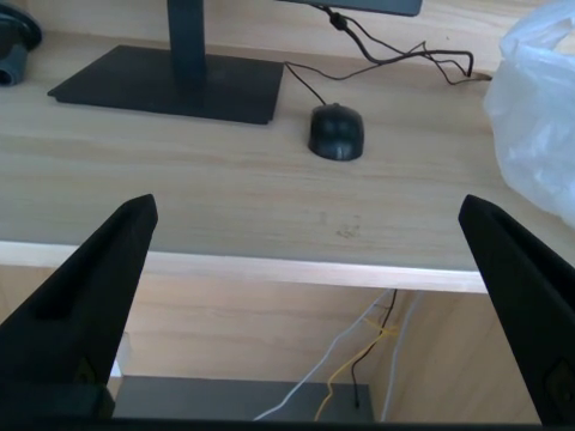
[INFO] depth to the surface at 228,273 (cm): 22.8
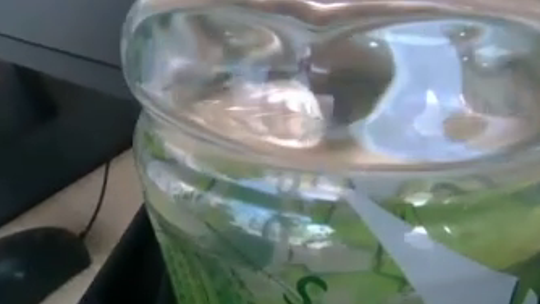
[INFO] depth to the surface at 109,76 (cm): 27.7
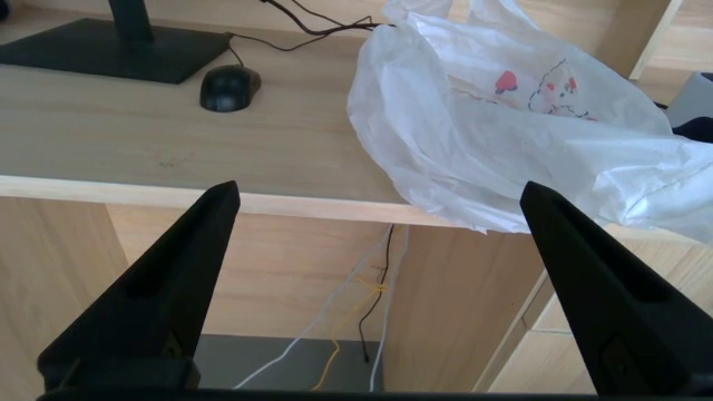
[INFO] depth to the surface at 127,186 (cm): 25.1
